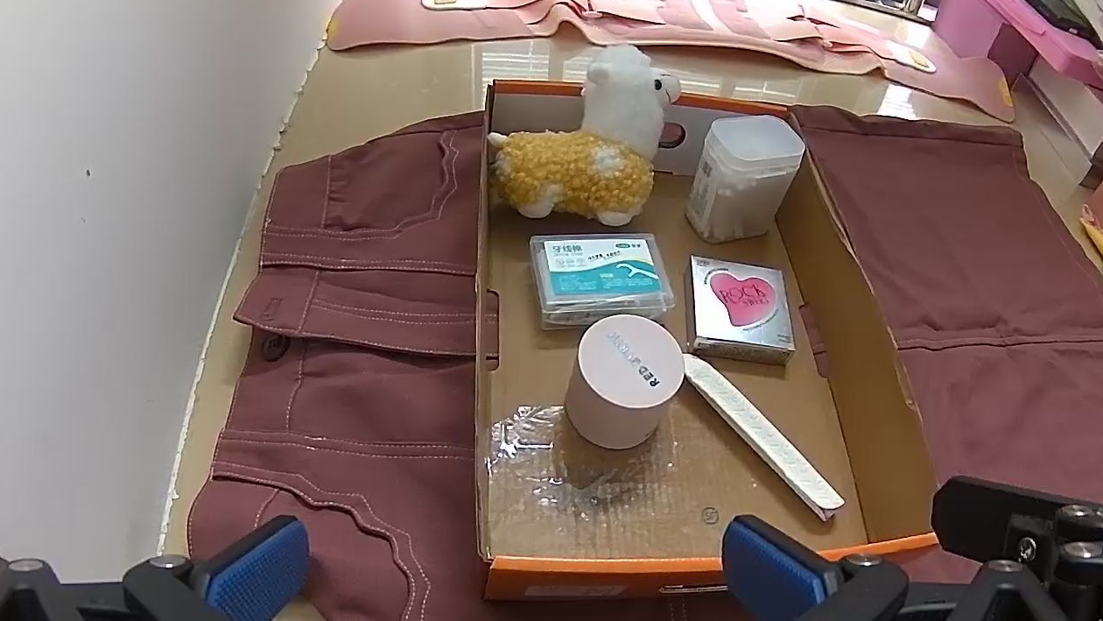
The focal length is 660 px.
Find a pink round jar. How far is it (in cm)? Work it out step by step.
Position in the image: (623, 380)
Endpoints: (607, 449), (643, 318)
Size in pixels = √((643 - 607)² + (449 - 318)²) = 136 px
True size ≈ 7.1 cm
Distance = focal length × true size / size in pixels = 660 × 7.1 / 136 = 34.5 cm
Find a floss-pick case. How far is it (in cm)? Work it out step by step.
Position in the image: (600, 279)
Endpoints: (535, 281), (666, 277)
Size in pixels = √((666 - 535)² + (281 - 277)²) = 131 px
True size ≈ 8.0 cm
Distance = focal length × true size / size in pixels = 660 × 8.0 / 131 = 40.3 cm
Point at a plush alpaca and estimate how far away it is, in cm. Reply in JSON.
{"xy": [583, 148], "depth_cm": 39.6}
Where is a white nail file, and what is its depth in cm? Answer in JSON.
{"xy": [762, 432], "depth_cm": 34.6}
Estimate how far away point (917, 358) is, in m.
0.398
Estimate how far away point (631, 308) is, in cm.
38.2
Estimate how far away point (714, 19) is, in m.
0.640
